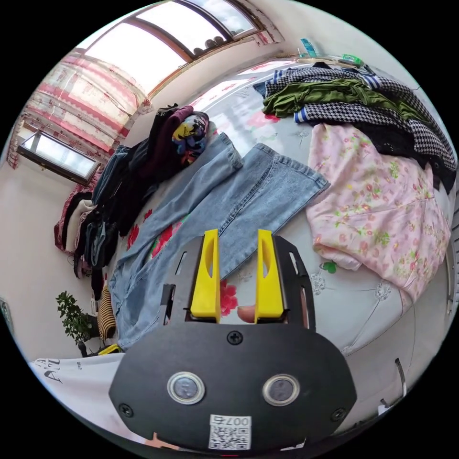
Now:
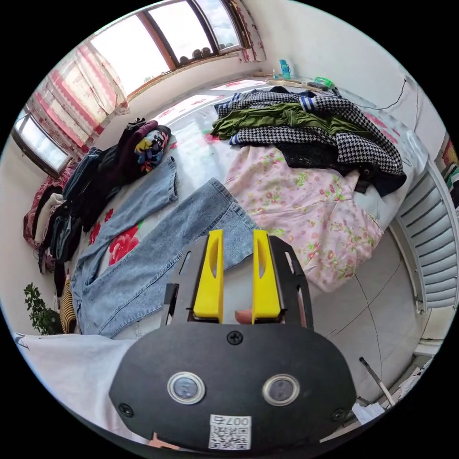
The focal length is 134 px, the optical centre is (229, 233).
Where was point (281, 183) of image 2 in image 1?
[378, 173]
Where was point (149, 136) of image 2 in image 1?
[188, 120]
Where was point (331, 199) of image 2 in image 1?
[422, 196]
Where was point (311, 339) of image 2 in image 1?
on the gripper
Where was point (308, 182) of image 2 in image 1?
[401, 174]
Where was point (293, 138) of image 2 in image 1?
[371, 119]
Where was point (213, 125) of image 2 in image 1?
[265, 102]
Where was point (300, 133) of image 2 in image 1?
[376, 113]
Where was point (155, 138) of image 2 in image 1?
[195, 123]
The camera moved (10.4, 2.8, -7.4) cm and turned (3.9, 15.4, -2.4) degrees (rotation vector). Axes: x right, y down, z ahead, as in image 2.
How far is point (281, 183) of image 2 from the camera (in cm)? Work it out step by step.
In image 1: (378, 173)
Lens distortion: too large to triangulate
Depth ~ 27.5 cm
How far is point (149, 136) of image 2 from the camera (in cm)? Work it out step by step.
In image 1: (188, 120)
Lens distortion: too large to triangulate
Depth ~ 37.6 cm
